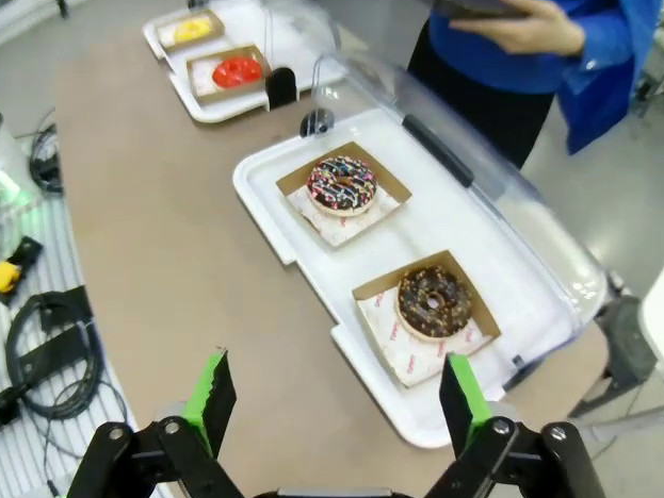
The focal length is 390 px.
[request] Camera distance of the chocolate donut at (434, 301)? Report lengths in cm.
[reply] 44.8 cm
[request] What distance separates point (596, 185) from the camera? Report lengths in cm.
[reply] 190.8 cm
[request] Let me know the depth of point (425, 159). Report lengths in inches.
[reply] 23.3 in
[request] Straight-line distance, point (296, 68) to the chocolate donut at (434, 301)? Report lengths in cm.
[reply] 51.2 cm
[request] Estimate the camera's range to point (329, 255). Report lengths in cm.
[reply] 49.3 cm
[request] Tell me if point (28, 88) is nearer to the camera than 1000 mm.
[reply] no
